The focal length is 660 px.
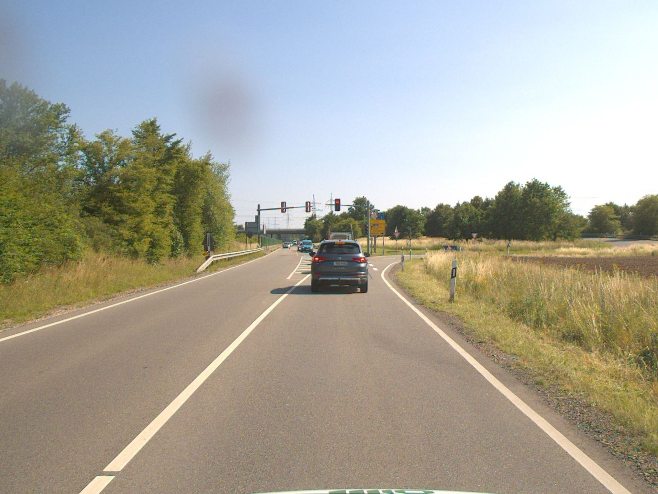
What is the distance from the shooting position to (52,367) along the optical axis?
816cm

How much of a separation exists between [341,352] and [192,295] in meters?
10.5

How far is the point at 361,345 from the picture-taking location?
9974 mm

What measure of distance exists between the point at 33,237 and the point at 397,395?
1566 cm

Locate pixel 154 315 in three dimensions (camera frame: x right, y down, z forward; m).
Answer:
(-3.63, 1.35, 13.90)

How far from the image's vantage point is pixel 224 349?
9.51 metres

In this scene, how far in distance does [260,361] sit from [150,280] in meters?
17.3

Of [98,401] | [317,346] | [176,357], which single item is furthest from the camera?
[317,346]

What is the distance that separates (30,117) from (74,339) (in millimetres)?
22365

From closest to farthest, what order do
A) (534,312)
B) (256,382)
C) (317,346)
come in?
1. (256,382)
2. (317,346)
3. (534,312)

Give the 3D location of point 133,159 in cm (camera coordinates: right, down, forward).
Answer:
(-1044, -444, 3573)

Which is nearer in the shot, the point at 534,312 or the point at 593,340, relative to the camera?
the point at 593,340

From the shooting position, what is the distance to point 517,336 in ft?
35.3

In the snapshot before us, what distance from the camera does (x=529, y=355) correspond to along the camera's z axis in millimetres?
8842

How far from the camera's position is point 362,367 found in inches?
321

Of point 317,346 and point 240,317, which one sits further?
point 240,317

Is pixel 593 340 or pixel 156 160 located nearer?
pixel 593 340

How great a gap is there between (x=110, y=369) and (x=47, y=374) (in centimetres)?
67

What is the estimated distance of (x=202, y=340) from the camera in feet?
34.2

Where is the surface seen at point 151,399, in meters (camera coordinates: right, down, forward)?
(-1.72, 1.41, 6.51)

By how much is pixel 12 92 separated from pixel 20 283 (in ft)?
45.5

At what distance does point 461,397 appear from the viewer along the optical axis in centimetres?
663

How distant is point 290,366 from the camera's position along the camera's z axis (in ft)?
27.2
